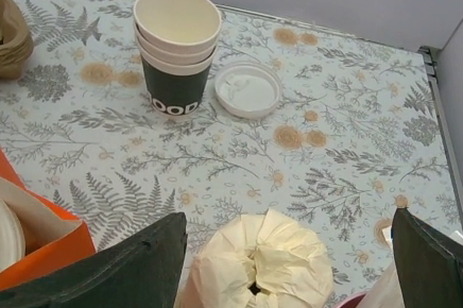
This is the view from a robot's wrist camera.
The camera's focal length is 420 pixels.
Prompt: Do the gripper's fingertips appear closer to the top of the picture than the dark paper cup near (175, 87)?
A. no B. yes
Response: A.

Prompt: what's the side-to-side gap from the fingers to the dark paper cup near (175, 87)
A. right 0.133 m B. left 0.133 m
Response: B.

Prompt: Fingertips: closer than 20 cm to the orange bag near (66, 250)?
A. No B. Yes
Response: B.

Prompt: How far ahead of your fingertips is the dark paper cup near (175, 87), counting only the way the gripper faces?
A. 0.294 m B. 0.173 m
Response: A.

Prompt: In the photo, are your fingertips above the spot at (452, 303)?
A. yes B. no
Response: A.

